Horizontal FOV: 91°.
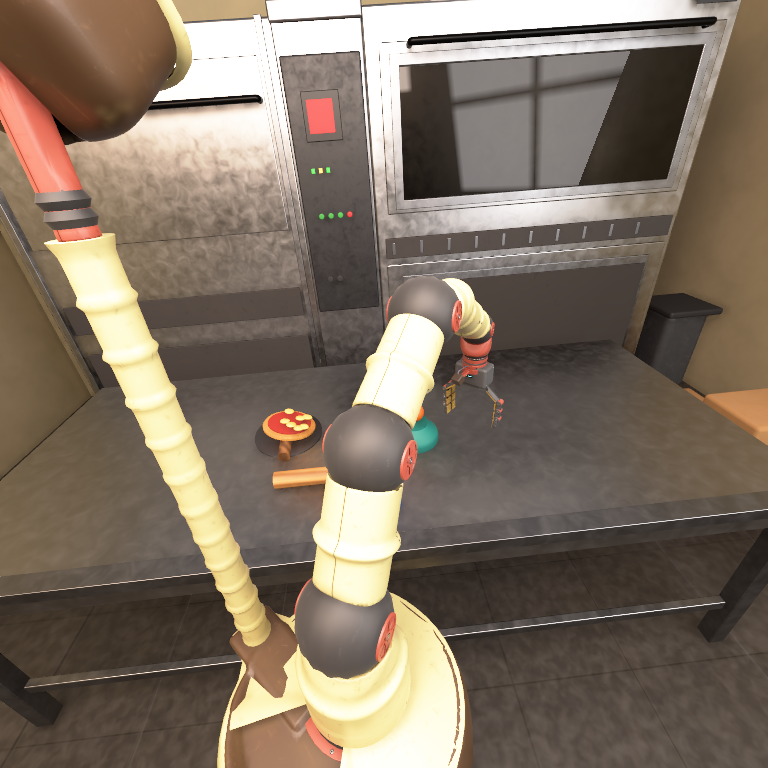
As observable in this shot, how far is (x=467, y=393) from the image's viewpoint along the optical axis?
5.460 feet

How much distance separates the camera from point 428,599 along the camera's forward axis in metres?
1.673

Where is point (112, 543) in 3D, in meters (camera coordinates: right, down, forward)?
(-0.797, 0.468, 1.102)

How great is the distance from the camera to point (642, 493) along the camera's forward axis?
112.9 centimetres

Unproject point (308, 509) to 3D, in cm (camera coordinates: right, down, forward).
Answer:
(-23.4, 38.8, 116.2)

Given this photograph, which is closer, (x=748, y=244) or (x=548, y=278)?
(x=548, y=278)

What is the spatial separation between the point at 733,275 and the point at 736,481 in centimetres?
216.6

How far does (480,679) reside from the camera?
4.611ft

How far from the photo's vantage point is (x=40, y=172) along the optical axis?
0.288 meters

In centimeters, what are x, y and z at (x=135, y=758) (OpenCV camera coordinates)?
(-84.7, 127.6, 127.9)

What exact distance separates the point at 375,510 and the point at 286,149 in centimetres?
184.5

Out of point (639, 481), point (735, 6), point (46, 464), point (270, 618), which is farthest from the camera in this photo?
point (735, 6)

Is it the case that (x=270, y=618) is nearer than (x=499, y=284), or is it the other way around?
(x=270, y=618)

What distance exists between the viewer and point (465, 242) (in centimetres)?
192.8

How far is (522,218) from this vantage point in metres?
1.911

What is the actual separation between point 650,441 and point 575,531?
0.577 meters

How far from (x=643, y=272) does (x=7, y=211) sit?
322.9cm

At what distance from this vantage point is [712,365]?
276.3 cm

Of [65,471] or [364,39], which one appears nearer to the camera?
[65,471]

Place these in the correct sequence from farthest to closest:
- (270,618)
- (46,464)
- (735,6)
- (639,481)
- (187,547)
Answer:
(735,6), (46,464), (639,481), (187,547), (270,618)

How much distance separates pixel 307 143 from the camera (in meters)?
1.662

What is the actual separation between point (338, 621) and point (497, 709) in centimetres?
133.2

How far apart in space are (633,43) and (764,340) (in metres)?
1.969
